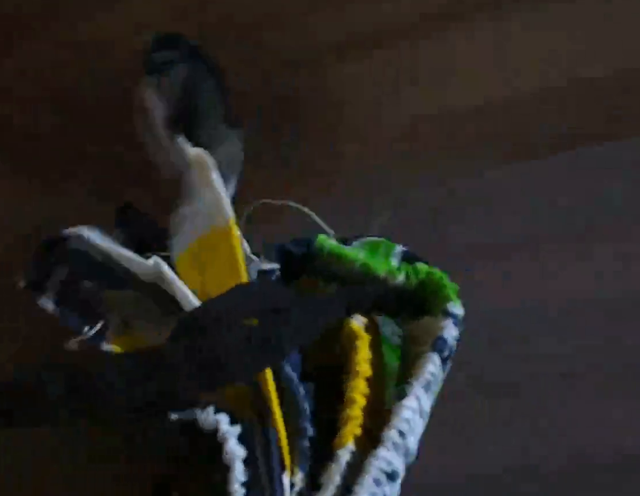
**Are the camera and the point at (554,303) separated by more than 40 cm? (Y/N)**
Y

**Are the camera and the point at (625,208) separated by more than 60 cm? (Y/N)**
Y

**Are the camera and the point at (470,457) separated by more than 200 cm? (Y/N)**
N

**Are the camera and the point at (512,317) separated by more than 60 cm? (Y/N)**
Y

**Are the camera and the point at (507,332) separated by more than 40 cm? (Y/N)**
Y

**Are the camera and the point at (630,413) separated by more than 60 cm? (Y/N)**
Y

